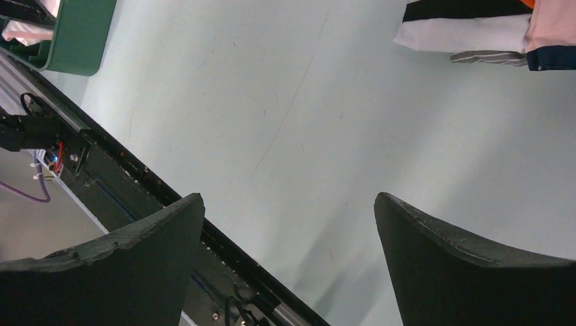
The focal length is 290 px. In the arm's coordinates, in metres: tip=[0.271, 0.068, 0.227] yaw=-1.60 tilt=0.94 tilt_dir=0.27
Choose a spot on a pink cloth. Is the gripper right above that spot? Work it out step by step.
Pink cloth: at (553, 22)
Where the gripper would land: (358, 177)
Error right in the image ≈ 0.163 m
Error up in the image ≈ 0.131 m
Image right, in the arm's axes = (cos(yaw), sin(yaw)) = (cos(-1.60), sin(-1.60)) = (-0.029, -1.000)
Image up, in the arm's axes = (-sin(yaw), cos(yaw)) = (1.000, -0.029)
Move = error right · image right + error up · image up = 0.163 · (-0.029, -1.000) + 0.131 · (1.000, -0.029) = (0.126, -0.167) m
Target = tip + move = (0.271, 0.068) + (0.126, -0.167) = (0.397, -0.099) m
Length of the move = √(0.126² + (-0.167)²) = 0.209 m
Lined up (within 0.02 m)? 0.209 ≥ 0.02, so no
